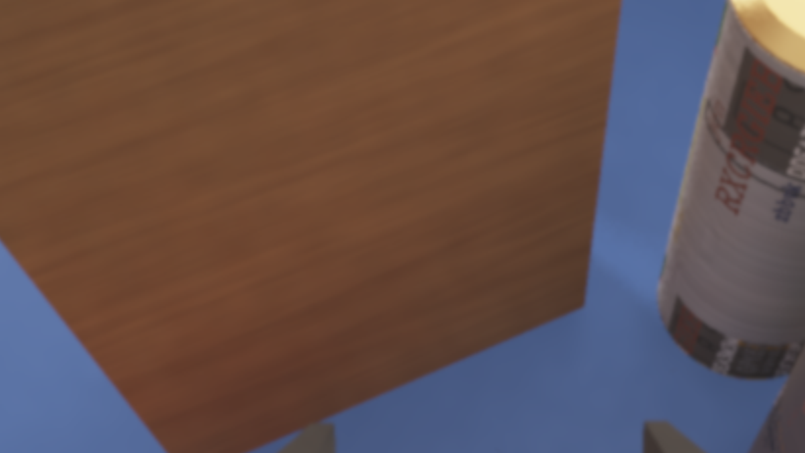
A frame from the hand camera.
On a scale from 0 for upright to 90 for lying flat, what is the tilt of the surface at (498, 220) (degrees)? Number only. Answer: 0
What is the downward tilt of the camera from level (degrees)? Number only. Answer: 55
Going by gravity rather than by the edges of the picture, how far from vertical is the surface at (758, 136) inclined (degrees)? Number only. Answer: 0
